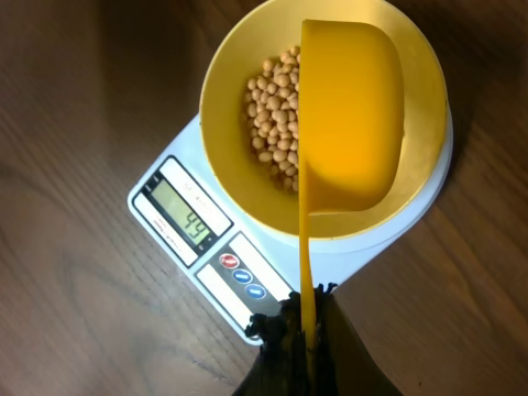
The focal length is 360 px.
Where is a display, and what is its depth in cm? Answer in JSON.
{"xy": [164, 194], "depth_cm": 26.0}
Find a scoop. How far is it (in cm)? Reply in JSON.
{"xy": [340, 128], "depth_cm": 10.1}
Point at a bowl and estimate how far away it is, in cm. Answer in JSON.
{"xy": [264, 33], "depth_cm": 18.1}
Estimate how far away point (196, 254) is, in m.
0.264
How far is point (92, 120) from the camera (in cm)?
28.0
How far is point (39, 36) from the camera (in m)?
0.278
